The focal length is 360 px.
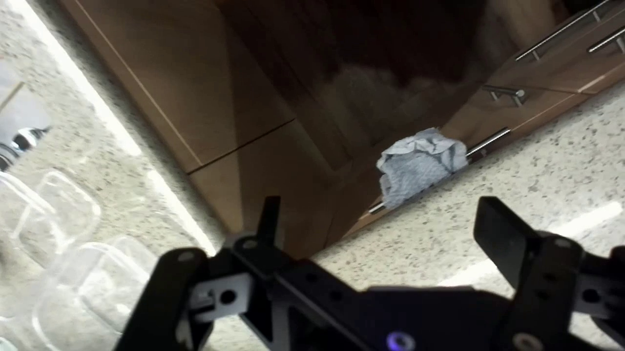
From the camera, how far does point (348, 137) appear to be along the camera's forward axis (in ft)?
4.12

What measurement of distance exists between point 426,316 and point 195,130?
572 mm

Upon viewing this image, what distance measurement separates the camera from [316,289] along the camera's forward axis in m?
0.09

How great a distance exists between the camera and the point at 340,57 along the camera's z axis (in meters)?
1.19

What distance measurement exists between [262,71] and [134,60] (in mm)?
638

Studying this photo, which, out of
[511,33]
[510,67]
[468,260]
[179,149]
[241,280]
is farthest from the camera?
[511,33]

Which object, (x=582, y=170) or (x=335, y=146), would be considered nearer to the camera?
(x=582, y=170)

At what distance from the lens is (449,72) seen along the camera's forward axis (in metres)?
1.14

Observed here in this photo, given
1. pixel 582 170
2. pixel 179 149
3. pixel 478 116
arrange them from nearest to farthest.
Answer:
pixel 582 170 < pixel 179 149 < pixel 478 116

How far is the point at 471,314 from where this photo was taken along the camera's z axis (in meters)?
0.09

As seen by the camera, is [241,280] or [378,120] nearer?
[241,280]

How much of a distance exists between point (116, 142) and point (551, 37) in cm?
90.4

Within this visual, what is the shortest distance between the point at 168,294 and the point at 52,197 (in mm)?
509

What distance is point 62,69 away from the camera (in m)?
0.44

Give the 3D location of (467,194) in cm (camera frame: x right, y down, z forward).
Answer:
(16.3, 1.9, 38.5)

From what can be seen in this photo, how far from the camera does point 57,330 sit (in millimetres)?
552

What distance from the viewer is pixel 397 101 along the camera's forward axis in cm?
119.5

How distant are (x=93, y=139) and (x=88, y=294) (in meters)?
0.23

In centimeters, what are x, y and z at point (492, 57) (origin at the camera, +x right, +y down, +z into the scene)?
(54.8, -36.9, 110.7)

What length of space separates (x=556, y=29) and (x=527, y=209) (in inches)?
29.26

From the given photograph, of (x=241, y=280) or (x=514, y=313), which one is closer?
(x=514, y=313)

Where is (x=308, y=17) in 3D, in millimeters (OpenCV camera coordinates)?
(-20, -521, 1172)

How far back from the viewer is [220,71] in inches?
33.33
